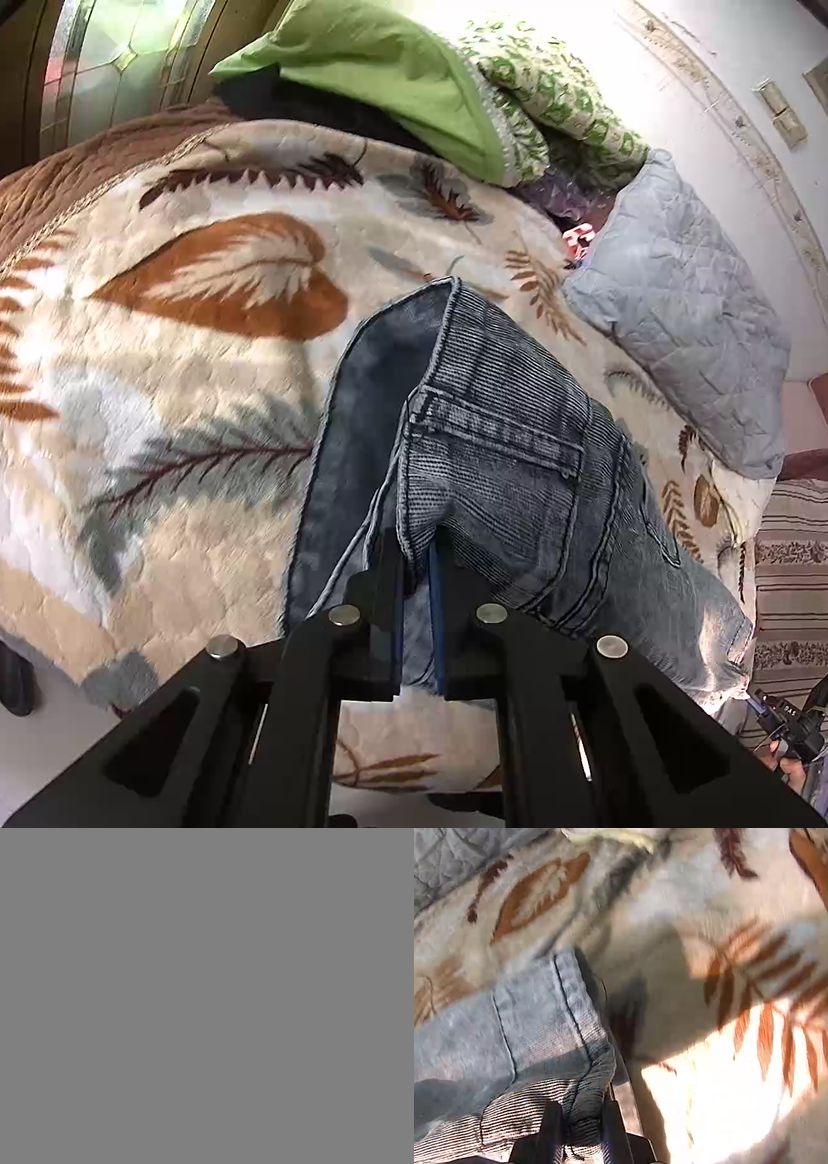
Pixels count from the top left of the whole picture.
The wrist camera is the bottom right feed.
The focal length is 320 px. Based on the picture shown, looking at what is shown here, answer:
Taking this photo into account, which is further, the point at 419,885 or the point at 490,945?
the point at 419,885

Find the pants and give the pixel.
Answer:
(468, 1065)

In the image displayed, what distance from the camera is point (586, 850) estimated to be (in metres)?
0.405

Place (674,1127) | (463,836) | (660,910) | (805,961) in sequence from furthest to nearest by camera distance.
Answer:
(463,836), (660,910), (805,961), (674,1127)

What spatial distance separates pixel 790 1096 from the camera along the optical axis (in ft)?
0.576

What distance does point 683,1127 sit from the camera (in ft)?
0.613

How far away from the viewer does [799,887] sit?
0.238m

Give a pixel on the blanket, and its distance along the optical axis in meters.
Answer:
(777, 1075), 0.185 meters

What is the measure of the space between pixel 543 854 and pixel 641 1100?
39.4cm

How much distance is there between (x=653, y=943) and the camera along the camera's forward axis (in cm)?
27.1

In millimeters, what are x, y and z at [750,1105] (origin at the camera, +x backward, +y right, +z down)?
(-181, 84, 67)

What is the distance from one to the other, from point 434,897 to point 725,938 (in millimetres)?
484

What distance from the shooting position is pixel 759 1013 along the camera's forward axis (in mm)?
210

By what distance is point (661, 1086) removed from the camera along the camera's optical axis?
0.206m

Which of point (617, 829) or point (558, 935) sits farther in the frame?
point (617, 829)

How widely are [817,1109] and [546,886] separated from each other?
38.4 centimetres

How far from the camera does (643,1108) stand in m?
0.201

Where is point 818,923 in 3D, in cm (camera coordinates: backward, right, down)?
(-22.0, 16.4, -6.3)

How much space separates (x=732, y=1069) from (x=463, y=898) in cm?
46.1
